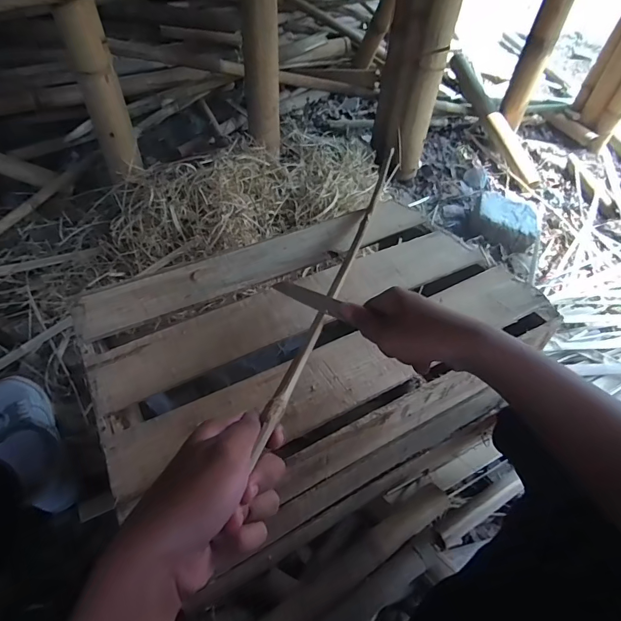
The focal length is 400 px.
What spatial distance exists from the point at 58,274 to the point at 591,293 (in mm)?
1578

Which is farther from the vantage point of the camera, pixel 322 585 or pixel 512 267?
pixel 512 267

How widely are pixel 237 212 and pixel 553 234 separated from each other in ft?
3.698

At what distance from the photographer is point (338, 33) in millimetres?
1791

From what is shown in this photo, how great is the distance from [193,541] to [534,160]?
194.2cm

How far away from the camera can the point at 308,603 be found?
0.572 meters

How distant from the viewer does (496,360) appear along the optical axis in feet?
1.111

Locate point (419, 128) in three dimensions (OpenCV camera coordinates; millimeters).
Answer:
(374, -631, 1369)

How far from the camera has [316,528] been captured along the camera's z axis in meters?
0.620

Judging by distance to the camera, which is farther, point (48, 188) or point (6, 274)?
point (48, 188)

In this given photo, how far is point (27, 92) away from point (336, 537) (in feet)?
5.127

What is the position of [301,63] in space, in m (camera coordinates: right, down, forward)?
(-0.041, -1.087, 1.722)

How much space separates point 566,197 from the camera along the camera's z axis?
1597 mm

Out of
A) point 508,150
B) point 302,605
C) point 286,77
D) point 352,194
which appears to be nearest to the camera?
point 302,605

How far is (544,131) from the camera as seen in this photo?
1915 mm

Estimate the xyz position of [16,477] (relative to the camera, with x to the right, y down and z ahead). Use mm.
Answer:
(-428, 243, 574)

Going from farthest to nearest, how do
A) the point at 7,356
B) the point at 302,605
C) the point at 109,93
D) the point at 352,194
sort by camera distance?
the point at 352,194
the point at 109,93
the point at 7,356
the point at 302,605

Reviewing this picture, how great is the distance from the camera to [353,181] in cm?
127.3

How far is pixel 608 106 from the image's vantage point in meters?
1.750

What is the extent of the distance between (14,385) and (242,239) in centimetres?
60.1

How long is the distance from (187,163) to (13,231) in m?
0.555

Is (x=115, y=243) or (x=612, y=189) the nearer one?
(x=115, y=243)

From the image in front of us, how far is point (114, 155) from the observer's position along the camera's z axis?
1089 mm
